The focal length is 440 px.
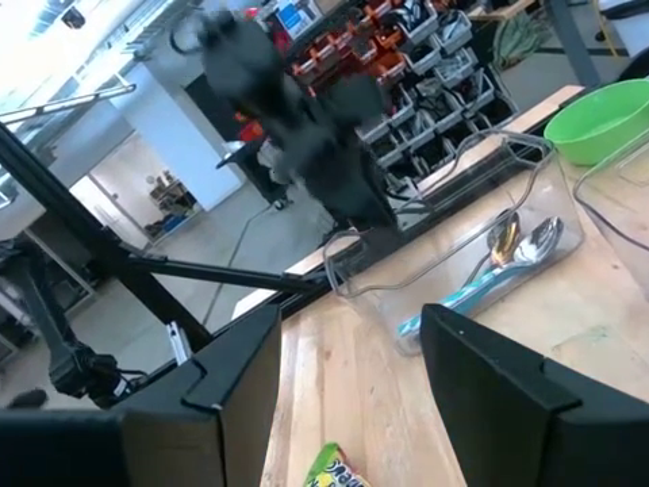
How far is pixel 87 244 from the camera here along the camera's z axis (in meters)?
0.661

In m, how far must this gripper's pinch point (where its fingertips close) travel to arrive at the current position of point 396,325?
0.416

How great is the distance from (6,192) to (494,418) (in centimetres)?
568.9

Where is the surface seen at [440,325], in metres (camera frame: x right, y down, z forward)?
(0.024, 0.017, 0.093)

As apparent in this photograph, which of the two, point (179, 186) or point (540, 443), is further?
point (179, 186)

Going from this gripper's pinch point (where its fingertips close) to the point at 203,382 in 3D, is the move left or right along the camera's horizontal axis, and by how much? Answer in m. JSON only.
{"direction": "left", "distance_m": 0.024}

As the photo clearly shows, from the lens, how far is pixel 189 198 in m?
5.382

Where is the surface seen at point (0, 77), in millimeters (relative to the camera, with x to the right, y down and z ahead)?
(-2883, -1474, 3758)

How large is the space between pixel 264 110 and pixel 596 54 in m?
3.142

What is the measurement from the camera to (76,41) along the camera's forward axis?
13.392 ft

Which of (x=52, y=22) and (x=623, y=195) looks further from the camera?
(x=52, y=22)

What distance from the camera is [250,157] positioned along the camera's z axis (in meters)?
3.721

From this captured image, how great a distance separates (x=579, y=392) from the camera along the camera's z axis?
0.064 metres

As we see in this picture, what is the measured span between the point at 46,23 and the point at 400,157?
11.322 feet

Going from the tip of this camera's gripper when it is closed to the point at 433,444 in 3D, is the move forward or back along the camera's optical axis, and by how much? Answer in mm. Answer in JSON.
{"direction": "forward", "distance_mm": 258}

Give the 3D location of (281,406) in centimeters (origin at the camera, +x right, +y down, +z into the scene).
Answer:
(-5.4, 20.4, 54.4)

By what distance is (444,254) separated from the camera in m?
0.586

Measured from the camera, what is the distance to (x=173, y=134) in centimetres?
518.1

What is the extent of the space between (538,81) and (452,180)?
9.876ft

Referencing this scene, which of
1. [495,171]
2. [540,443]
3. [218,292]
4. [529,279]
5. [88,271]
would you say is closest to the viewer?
[540,443]

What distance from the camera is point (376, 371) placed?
487 mm

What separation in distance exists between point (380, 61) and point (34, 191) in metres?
1.746

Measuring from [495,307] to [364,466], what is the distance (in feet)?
0.660

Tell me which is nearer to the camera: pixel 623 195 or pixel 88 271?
pixel 623 195

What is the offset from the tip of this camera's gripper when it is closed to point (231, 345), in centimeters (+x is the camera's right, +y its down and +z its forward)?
(-2.3, -0.1, -3.0)

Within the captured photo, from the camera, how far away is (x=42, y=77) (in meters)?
4.100

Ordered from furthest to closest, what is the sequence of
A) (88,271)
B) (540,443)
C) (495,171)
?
(88,271), (495,171), (540,443)
